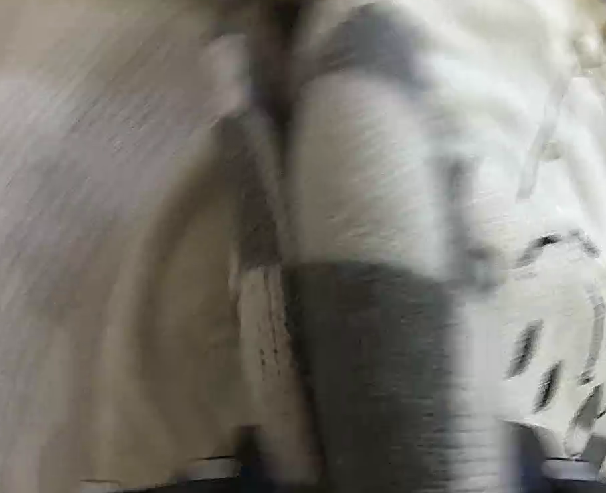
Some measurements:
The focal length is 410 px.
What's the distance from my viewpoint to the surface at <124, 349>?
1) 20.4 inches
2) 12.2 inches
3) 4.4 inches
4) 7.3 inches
4
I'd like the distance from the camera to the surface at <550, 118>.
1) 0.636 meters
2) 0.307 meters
2
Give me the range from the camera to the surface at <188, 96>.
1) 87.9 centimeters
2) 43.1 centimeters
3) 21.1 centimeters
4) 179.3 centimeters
3
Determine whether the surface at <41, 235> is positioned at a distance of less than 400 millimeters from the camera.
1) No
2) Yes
2
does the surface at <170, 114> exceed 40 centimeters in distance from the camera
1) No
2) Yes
1
